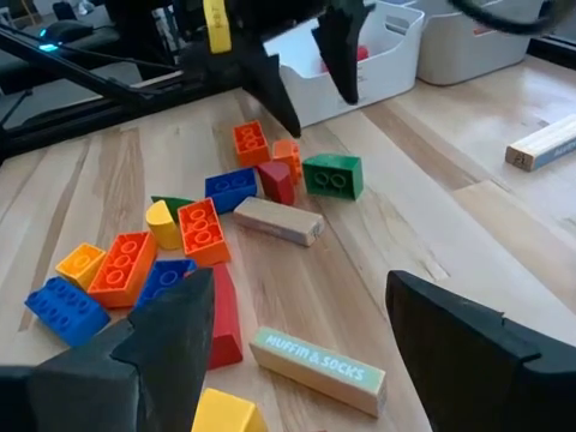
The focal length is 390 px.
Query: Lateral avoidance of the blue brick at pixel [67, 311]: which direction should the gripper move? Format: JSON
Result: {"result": "right"}
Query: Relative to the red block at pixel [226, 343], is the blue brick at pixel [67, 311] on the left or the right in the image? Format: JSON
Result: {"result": "left"}
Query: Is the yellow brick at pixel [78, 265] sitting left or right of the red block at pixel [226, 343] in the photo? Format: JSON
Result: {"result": "left"}
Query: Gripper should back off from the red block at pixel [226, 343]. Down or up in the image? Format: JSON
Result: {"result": "up"}
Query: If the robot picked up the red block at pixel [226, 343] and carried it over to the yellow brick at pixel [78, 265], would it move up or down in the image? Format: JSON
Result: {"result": "up"}
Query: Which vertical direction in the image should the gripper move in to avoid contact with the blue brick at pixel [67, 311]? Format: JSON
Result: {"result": "up"}
